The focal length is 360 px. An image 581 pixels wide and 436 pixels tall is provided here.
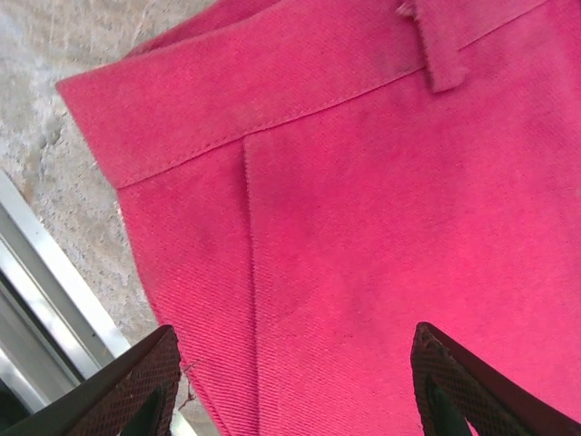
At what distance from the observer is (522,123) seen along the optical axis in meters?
0.154

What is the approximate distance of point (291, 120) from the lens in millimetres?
140

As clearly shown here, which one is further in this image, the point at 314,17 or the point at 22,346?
the point at 22,346

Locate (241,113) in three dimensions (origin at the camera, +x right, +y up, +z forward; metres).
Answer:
(-0.018, 0.042, 0.137)

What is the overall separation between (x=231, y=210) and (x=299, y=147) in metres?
0.037

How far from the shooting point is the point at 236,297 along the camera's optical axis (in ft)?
0.469

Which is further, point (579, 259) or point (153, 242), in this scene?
point (579, 259)

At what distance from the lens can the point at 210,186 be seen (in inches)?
5.48

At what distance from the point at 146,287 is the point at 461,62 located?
156mm

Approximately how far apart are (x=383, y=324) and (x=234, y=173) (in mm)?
92

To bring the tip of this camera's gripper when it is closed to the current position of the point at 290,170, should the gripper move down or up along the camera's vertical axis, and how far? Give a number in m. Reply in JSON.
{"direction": "up", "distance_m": 0.053}

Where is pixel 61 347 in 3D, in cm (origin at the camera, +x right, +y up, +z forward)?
(-10.9, -6.0, 16.8)

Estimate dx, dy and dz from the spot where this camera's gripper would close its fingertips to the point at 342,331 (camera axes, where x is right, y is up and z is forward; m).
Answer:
(0.021, -0.015, 0.058)

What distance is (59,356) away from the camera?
0.551 feet

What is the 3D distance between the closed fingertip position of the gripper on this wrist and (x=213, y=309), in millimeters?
55

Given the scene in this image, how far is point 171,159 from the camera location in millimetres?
135

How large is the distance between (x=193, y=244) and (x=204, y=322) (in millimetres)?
31

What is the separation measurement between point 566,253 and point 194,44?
7.42 inches

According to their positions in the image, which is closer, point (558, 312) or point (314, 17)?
point (314, 17)

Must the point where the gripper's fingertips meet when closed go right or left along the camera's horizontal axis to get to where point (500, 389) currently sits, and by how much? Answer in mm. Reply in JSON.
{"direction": "right", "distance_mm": 35}

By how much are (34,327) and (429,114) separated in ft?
0.663

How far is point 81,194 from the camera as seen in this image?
142mm

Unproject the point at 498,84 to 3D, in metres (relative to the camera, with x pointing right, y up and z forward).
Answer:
(0.089, 0.058, 0.150)

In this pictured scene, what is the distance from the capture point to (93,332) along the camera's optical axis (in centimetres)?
16.5

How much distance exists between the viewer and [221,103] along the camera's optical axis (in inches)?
5.33
